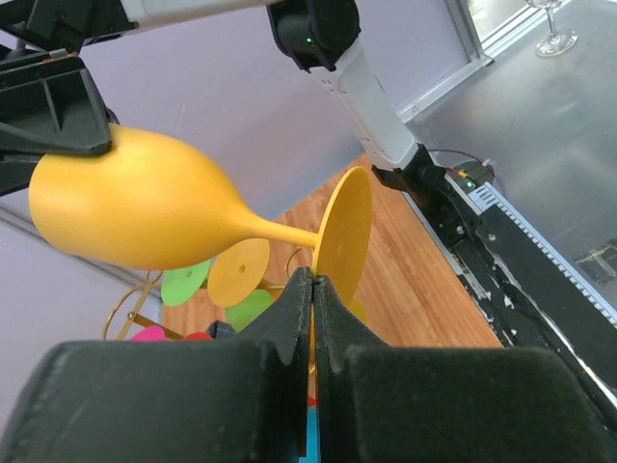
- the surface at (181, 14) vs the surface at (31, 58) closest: The surface at (31, 58).
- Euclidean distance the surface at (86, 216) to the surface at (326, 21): 13.1 inches.
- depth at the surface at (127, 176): 7.2 inches.
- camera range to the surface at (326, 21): 15.8 inches.
